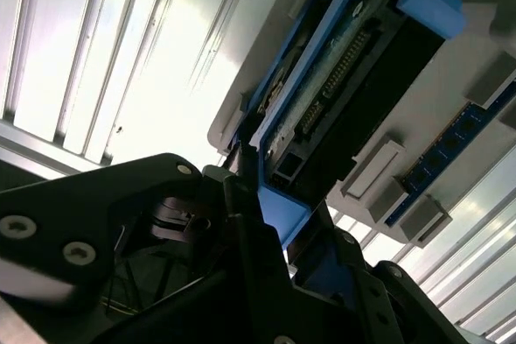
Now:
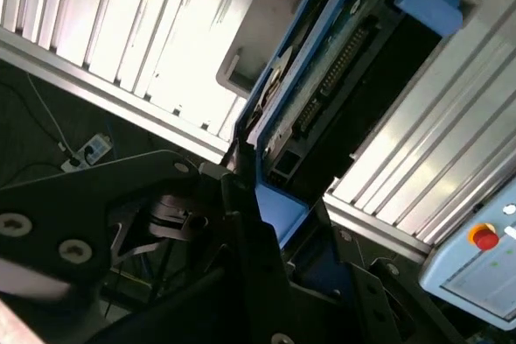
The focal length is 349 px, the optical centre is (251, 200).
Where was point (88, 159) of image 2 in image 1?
hidden
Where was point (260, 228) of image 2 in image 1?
on the gripper
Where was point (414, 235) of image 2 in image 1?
[483, 335]
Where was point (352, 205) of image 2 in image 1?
hidden
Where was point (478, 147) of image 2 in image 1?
out of view
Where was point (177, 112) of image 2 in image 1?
hidden
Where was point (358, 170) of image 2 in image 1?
[413, 258]
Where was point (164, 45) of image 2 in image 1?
[127, 87]
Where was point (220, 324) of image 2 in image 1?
on the gripper
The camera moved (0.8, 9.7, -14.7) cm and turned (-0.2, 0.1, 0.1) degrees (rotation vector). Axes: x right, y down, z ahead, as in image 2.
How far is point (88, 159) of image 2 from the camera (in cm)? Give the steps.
In image 1: hidden, so can't triangulate
Depth ≈ 136.2 cm
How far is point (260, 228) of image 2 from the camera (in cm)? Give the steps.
In image 1: it moves with the camera, so can't triangulate
Depth ≈ 9.3 cm
